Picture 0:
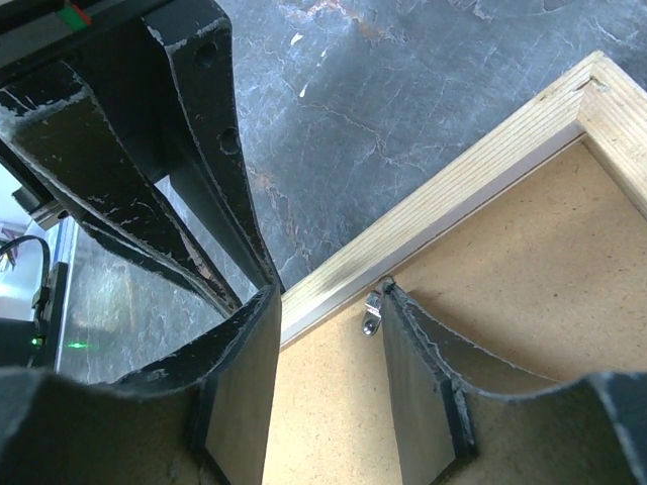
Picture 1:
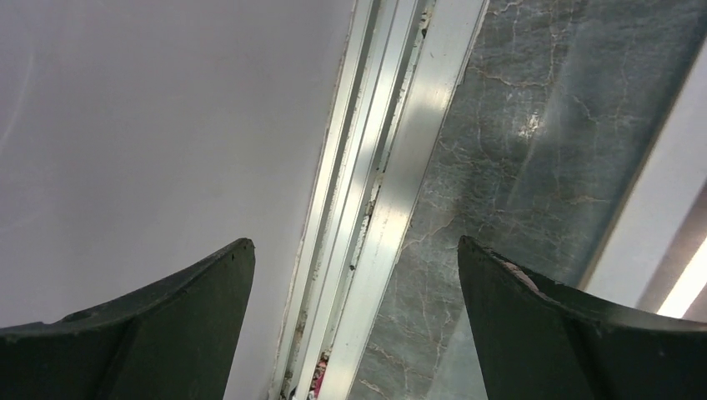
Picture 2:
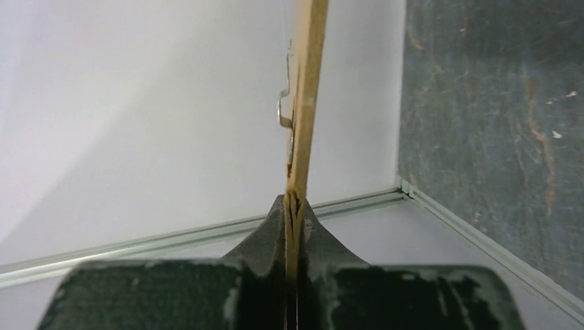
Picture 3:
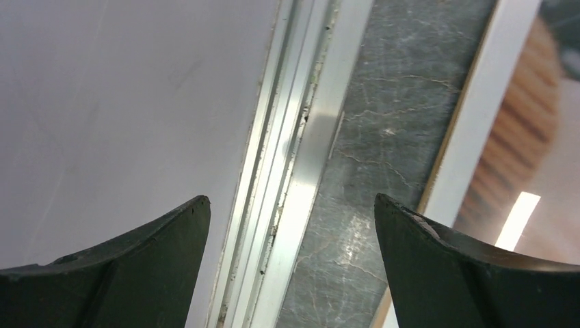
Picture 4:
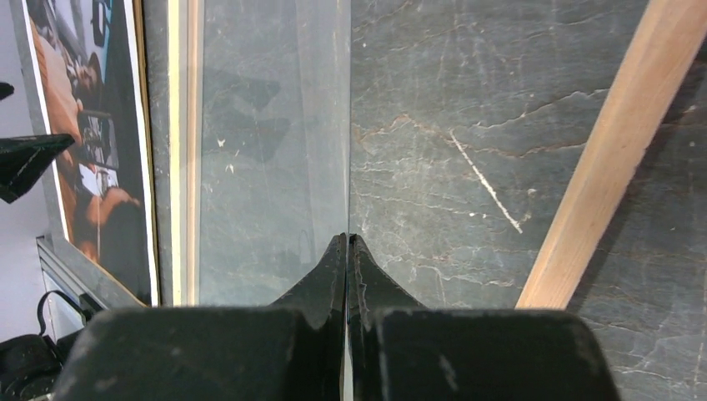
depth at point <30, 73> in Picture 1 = 9.7 cm
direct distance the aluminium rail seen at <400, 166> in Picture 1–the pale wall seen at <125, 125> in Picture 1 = 11.5 cm
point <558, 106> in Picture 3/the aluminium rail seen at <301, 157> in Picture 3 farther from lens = the aluminium rail seen at <301, 157> in Picture 3
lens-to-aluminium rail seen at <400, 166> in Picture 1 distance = 17.8 cm
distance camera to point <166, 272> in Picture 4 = 44.1 cm
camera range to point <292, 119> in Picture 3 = 21.9 cm
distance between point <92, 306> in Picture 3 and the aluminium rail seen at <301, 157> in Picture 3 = 16.1 cm
